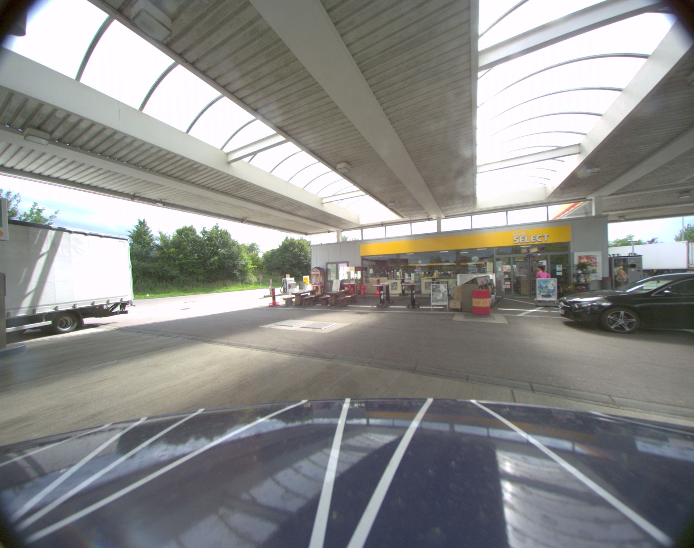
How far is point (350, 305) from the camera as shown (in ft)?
45.0

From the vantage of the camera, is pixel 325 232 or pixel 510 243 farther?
pixel 325 232

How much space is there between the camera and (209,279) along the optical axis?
1221 inches

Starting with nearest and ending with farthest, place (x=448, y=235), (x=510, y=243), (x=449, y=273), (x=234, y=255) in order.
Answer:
(x=510, y=243) → (x=448, y=235) → (x=449, y=273) → (x=234, y=255)

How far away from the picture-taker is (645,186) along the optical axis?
10186 millimetres

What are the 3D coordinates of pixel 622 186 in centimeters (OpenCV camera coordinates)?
(1105, -363, 983)

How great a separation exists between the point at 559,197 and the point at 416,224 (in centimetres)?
700

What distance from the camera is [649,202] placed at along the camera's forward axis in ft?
43.0

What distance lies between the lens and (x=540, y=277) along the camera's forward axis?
11.6 metres

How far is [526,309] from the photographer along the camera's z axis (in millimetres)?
10411

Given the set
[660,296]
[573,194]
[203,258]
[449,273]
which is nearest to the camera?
[660,296]

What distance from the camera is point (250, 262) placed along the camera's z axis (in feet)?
127

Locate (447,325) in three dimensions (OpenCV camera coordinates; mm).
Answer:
(3191, 1572, 7821)

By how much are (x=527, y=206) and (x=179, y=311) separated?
71.5ft

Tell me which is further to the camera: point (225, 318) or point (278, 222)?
point (278, 222)

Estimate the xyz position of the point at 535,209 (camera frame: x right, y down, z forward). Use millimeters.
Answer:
(9967, -3571, 13010)

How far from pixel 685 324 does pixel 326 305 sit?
1211cm

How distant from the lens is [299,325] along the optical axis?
8.81 m

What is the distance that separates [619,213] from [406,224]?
12.6 metres

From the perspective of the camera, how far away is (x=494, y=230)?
1353 centimetres

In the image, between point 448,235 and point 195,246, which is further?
point 195,246

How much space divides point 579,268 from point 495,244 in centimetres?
370

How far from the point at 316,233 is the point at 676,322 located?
17.8 m
